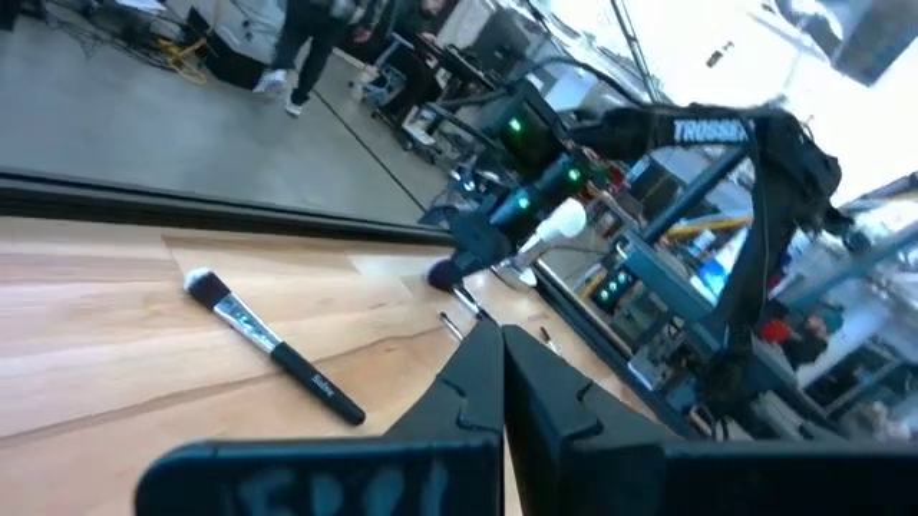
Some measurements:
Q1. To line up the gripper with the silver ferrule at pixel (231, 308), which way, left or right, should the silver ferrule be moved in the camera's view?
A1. right

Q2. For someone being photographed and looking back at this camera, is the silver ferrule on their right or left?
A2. right

